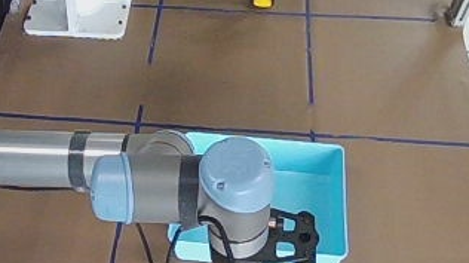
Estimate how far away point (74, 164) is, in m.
0.70
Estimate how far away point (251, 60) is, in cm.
137.1
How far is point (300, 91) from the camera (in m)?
1.31
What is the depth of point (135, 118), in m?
1.26
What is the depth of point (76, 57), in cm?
137.4
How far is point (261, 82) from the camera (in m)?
1.33
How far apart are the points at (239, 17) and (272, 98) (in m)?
0.29
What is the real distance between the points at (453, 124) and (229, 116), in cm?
51.4
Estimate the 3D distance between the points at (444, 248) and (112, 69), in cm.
85.0
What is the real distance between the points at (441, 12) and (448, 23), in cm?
4.3
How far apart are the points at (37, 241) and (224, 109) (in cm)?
50.1
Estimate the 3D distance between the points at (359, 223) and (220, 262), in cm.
52.3
